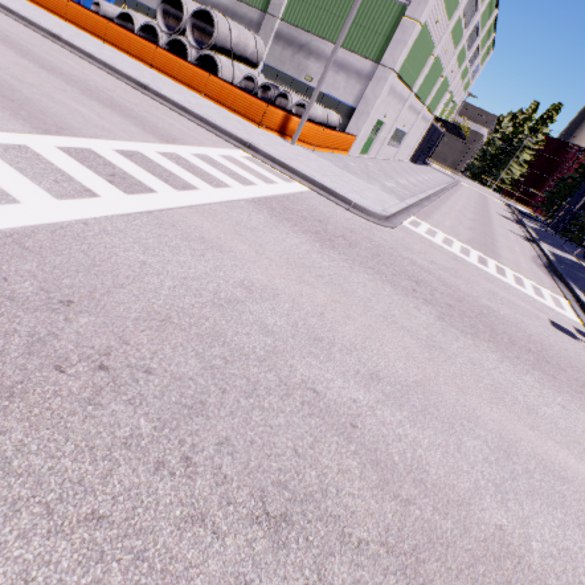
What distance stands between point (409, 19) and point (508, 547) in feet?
87.2

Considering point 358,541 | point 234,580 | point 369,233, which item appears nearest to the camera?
point 234,580

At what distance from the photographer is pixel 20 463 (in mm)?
2590

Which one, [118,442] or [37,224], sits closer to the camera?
[118,442]

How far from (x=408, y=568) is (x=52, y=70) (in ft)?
49.0

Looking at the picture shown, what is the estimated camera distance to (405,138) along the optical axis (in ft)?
133

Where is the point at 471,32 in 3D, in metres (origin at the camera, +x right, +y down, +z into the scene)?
(15.59, -23.03, 39.84)

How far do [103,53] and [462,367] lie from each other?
63.2 ft

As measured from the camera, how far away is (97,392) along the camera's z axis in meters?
3.35

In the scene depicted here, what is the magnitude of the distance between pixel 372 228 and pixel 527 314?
16.0 feet

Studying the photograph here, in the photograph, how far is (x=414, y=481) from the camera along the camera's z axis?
14.3 ft

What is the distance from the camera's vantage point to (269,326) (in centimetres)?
554

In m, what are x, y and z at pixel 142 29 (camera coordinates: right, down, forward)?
(-8.59, -14.87, 23.37)

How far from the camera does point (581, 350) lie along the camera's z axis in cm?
1187

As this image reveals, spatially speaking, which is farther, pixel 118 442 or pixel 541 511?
pixel 541 511

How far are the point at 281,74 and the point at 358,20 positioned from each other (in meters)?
5.33

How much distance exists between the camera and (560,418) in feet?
24.2

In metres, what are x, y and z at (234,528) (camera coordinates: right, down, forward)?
(-0.42, 1.69, 2.97)

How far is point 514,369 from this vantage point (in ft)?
27.3

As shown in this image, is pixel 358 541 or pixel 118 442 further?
pixel 358 541

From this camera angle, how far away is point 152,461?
121 inches

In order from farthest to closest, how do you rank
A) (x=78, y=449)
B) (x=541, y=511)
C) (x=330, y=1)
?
1. (x=330, y=1)
2. (x=541, y=511)
3. (x=78, y=449)

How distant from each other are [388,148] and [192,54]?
19729 mm
